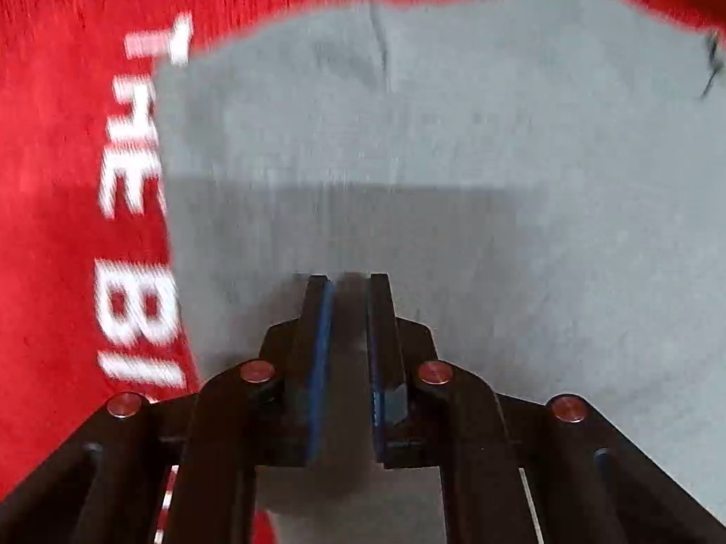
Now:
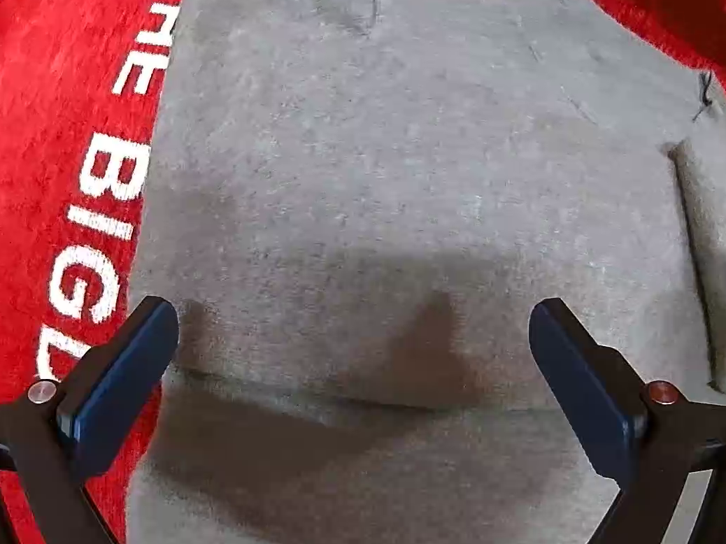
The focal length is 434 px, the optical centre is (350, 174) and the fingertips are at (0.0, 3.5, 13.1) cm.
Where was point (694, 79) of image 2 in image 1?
[701, 46]
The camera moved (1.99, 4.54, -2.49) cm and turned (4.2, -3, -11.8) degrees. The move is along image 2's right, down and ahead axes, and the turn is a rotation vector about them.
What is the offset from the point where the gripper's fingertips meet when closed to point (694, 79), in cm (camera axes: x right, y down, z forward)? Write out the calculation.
In image 1: (701, 46)
Lens distortion: too large to triangulate
Estimated depth: about 21.5 cm
Right of the camera: about 22.8 cm
Down from the camera: about -6.3 cm
From the fingertips = (right, down, depth) - fingertips = (22.8, -6.3, 21.5) - (0.0, 3.5, 13.1) = (22.8, -9.8, 8.4) cm
Between the fingers? no
